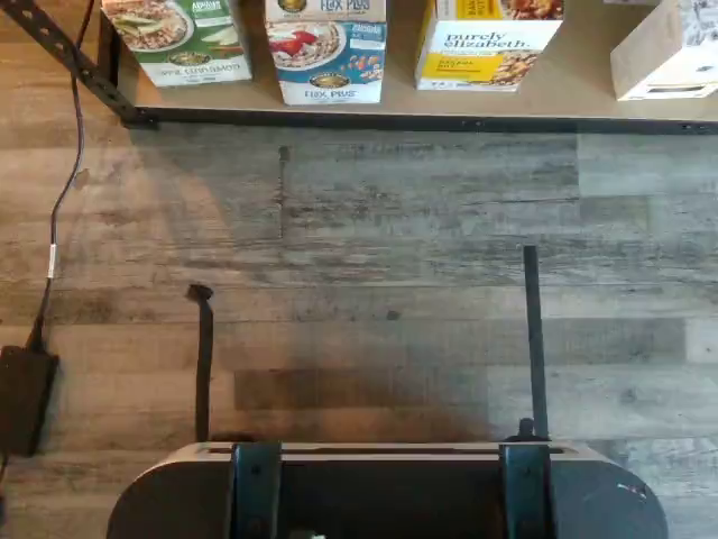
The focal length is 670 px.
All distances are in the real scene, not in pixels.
Input: For the log: distance between the point at x=545, y=289 and the point at x=592, y=512? Roughly is fine. Spell it out.
Output: Forty-two centimetres.
Input: The point at x=366, y=312 — depth? Roughly is fine. Spell it out.
Output: Ninety-five centimetres.
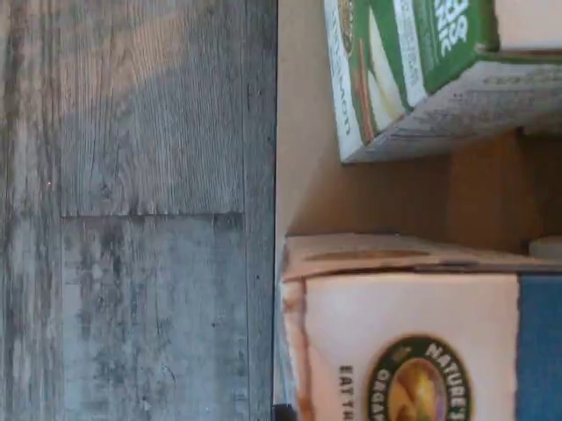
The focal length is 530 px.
Input: For the log: distance between the point at x=167, y=405 and the point at x=395, y=275? Roughly is fine. Spell it out.
Output: Thirty-two centimetres.
Input: The point at x=479, y=111 — depth? Roughly is fine. Spell it out.
Output: Fifteen centimetres.
